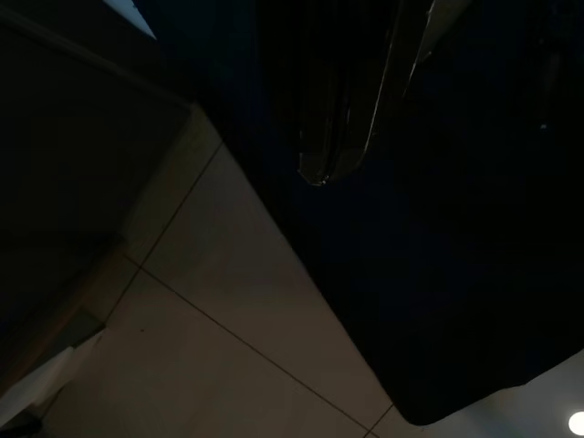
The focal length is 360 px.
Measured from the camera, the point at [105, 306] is 84.7 cm away.
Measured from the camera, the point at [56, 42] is 32.6 cm away.
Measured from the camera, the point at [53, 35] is 32.0 cm away.
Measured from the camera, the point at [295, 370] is 82.0 cm away.
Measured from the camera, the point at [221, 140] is 75.6 cm away.
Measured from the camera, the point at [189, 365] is 83.8 cm away.
